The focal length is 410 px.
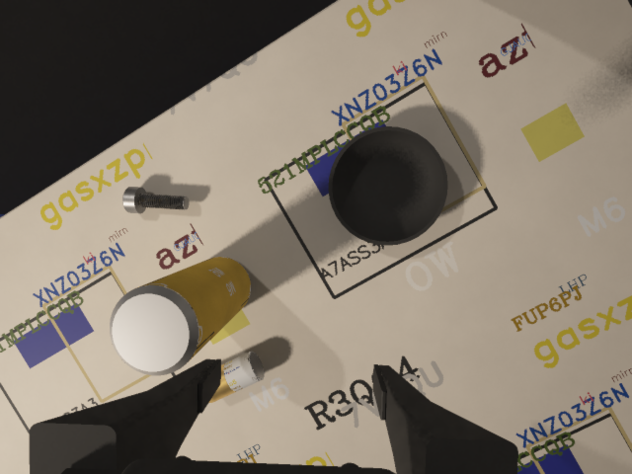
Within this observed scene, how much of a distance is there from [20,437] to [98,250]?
201 mm

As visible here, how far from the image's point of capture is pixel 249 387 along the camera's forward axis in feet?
1.213

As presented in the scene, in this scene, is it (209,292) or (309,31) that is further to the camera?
(309,31)

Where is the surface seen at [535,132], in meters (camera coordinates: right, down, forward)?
(0.178, -0.085, 0.333)

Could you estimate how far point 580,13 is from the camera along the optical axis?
323 mm

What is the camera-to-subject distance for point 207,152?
355mm

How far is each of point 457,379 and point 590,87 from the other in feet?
0.861

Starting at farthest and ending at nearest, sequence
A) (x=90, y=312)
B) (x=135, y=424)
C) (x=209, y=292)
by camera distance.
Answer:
(x=90, y=312) > (x=209, y=292) > (x=135, y=424)

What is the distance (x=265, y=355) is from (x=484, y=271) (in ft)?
0.669

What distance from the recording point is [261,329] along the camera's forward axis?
364 millimetres

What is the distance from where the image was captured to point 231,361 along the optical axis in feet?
1.156

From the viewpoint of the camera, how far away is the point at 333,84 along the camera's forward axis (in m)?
0.342

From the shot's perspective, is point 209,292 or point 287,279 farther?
point 287,279

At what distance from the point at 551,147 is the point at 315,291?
22.8 centimetres

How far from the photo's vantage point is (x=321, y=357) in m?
0.362

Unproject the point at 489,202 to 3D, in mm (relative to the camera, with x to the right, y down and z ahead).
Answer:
(144, -28, 340)

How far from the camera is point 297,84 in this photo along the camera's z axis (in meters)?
0.344

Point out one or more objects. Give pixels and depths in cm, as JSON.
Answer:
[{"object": "battery", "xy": [239, 374], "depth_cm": 34.2}, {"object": "bolt", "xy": [144, 200], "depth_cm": 34.6}, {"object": "can", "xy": [177, 315], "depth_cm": 22.8}, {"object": "bowl", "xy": [387, 186], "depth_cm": 34.1}]
